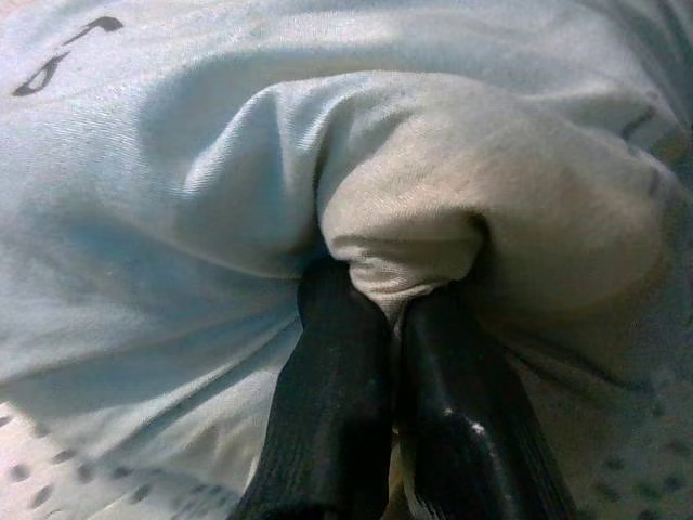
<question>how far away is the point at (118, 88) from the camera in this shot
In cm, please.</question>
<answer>7.7</answer>
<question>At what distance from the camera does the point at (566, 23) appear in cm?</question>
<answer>9.3</answer>
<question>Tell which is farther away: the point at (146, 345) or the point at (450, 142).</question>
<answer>point at (146, 345)</answer>
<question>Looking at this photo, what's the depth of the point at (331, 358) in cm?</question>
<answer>6.3</answer>
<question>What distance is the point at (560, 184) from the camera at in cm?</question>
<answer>6.8</answer>
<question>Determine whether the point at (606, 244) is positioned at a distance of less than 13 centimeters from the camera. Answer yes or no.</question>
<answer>Yes</answer>
